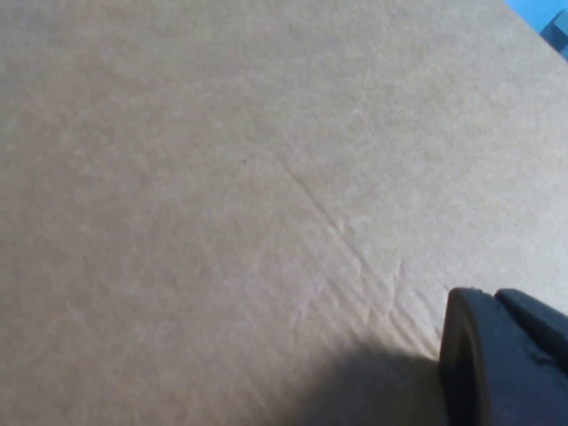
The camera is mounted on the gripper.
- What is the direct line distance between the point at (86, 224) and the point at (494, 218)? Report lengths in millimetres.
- roughly 103 mm
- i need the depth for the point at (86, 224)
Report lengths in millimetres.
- 101 mm, roughly.
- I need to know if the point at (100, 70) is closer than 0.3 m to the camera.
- yep
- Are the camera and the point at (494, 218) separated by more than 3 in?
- yep
